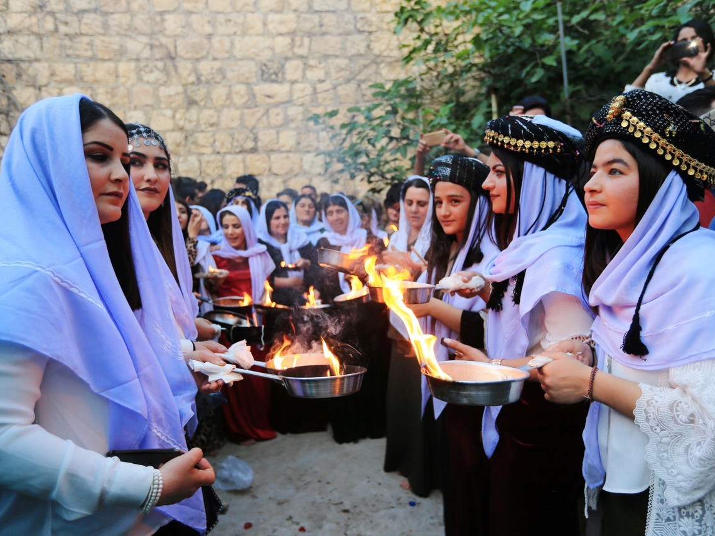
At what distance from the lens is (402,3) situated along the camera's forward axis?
1031 centimetres

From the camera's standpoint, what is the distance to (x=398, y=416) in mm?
4777

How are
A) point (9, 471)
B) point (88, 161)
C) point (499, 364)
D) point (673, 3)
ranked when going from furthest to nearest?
point (673, 3), point (499, 364), point (88, 161), point (9, 471)

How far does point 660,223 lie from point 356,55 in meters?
10.1

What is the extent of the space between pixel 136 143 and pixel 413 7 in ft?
22.6

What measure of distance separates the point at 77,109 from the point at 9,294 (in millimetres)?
705

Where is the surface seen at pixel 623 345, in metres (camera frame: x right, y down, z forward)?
(1.03, 0.30, 1.91)

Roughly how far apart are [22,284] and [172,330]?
74cm

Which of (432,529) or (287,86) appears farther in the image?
(287,86)

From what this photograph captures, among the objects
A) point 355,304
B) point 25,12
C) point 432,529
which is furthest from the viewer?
point 25,12

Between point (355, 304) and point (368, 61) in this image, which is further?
point (368, 61)

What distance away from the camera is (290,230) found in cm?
768

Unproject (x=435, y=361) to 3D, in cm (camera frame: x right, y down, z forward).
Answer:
(34, 41, 216)

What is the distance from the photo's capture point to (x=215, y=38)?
35.6 feet

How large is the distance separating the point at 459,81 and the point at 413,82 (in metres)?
0.84

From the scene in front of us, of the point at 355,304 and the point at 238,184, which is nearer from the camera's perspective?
the point at 355,304

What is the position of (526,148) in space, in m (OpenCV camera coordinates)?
(0.96, -0.68, 2.81)

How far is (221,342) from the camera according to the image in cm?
541

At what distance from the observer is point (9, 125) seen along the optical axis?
35.9 feet

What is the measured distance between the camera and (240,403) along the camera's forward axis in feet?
19.0

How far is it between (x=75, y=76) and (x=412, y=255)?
9.80 metres

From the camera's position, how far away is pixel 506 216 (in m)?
3.16

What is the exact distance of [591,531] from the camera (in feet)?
7.19
